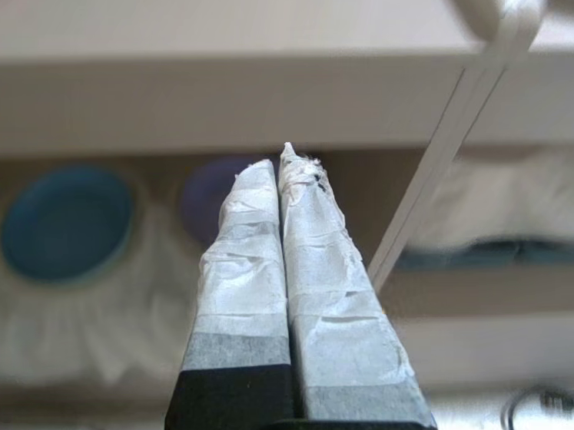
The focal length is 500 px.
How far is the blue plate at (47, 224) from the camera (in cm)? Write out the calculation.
Real span ≈ 19.5 cm
Edge pixels: (2, 224), (131, 224)
Apparent span = 131 - 2 = 129 px
Depth = focal length × real span / apparent span = 500 × 19.5 / 129 = 75.6 cm
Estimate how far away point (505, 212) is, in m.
0.66
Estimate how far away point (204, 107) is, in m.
0.35
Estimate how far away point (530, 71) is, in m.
0.35
